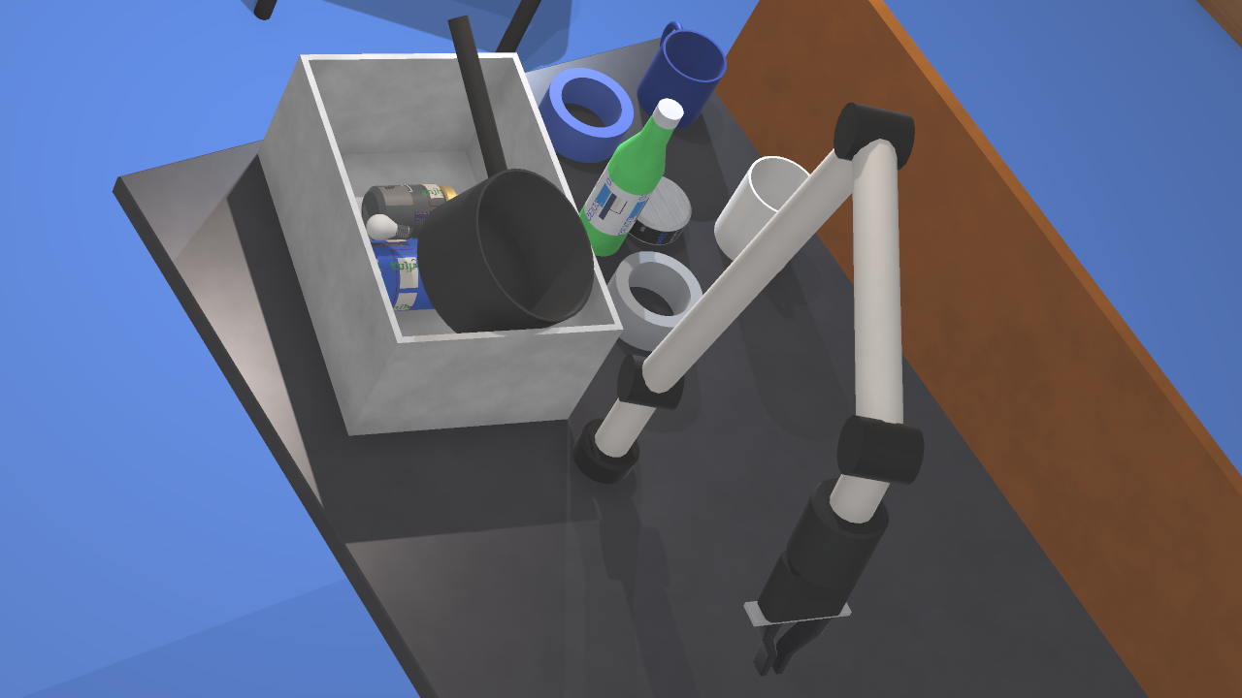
[request] Checking: how far is the bottle at (x=629, y=180) from the pot at (x=502, y=235)? (Unit: metres) Answer in a sentence.
[reply] The Euclidean distance from the bottle at (x=629, y=180) to the pot at (x=502, y=235) measures 0.18 meters.
[request] What's the camera depth reading for the bottle at (x=629, y=180)? (Unit: metres) Answer in a sentence.
[reply] In this image, the depth of the bottle at (x=629, y=180) is roughly 3.25 meters.
[request] The bulb at (x=385, y=228) is less than 1.4 meters from camera, true?
[reply] no
[request] Next, the distance between the spot at pixel (x=544, y=192) and the bulb at (x=385, y=228). (Unit: metres) Answer in a sentence.
[reply] The distance separating the spot at pixel (x=544, y=192) and the bulb at (x=385, y=228) is roughly 0.18 meters.
[request] Estimate, in the real 3D scene, the distance from the spot at pixel (x=412, y=288) to the spot at pixel (x=673, y=288). (Unit: metres) Answer in a sentence.
[reply] distance from the spot at pixel (x=412, y=288) to the spot at pixel (x=673, y=288) is roughly 0.34 meters
